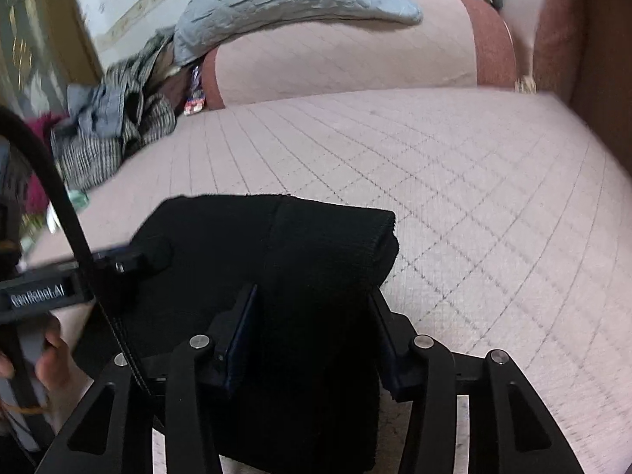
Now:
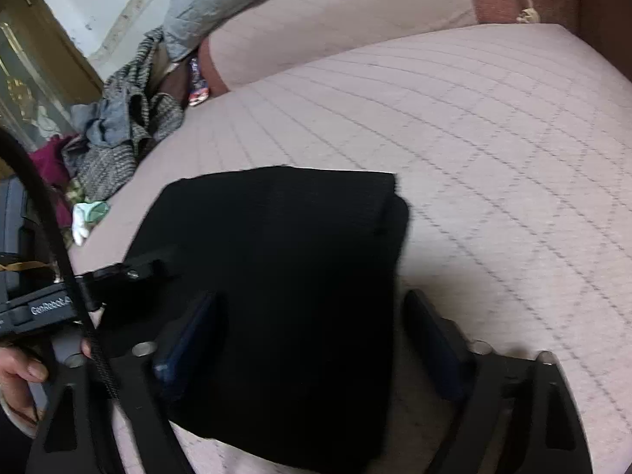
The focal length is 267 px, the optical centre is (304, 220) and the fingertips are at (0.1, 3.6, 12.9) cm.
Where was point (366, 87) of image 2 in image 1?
[367, 136]
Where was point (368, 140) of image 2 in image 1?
[366, 190]
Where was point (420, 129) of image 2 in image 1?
[415, 188]
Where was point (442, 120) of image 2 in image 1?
[435, 181]
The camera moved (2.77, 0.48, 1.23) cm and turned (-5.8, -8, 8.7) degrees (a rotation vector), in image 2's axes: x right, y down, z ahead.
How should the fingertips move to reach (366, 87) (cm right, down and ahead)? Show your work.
Match in image 1: (367, 136)
Lens distortion: too large to triangulate
Estimated depth ~ 27.0 cm
Right of the camera ~ 7.0 cm
Down from the camera ~ -15.1 cm
Offset = (right, down, depth) - fingertips = (7.0, -15.1, 27.0) - (0.1, 3.6, 12.9) = (6.9, -18.7, 14.1) cm
Between the fingers? no
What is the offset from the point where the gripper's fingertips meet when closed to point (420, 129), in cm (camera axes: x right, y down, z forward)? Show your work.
Match in image 1: (415, 188)
Lens distortion: too large to triangulate
Estimated depth ~ 18.4 cm
Right of the camera ~ 9.0 cm
Down from the camera ~ -7.0 cm
Offset = (right, down, depth) - fingertips = (9.0, -7.0, 18.4) - (0.1, 3.6, 12.9) = (8.9, -10.6, 5.5) cm
Between the fingers? no
